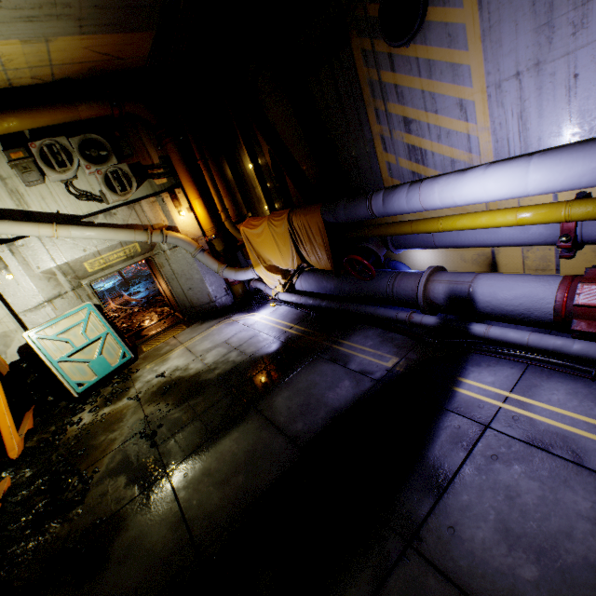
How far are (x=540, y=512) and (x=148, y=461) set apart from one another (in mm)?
4916

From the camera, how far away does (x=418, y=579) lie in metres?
2.34

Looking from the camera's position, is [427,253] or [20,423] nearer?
[427,253]

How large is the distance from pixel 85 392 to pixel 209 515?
6030mm

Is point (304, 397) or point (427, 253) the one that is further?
point (427, 253)

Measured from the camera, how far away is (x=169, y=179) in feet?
30.7

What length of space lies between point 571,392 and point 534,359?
0.57 metres

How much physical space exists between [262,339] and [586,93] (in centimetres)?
656

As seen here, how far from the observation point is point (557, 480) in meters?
2.61

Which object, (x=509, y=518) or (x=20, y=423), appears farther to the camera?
(x=20, y=423)

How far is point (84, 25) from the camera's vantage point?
19.4ft

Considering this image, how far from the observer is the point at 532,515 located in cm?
246

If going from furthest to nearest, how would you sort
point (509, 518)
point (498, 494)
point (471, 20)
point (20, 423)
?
point (20, 423)
point (471, 20)
point (498, 494)
point (509, 518)

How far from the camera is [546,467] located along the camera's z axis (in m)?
2.73

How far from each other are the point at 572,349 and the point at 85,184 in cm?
1083

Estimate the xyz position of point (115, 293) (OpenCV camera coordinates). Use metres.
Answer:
(-13.02, -0.30, 21.31)

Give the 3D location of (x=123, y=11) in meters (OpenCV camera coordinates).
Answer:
(-3.48, -5.71, 5.95)

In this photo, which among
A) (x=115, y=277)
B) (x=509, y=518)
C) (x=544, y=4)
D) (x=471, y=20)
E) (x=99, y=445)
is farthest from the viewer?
(x=115, y=277)

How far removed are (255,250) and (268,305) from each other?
1.72m

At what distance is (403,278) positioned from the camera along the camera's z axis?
5652 mm

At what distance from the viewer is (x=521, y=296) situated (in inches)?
161

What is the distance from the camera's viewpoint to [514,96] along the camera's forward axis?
4.06 m

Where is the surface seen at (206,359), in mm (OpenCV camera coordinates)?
(-2208, 1490, 7172)
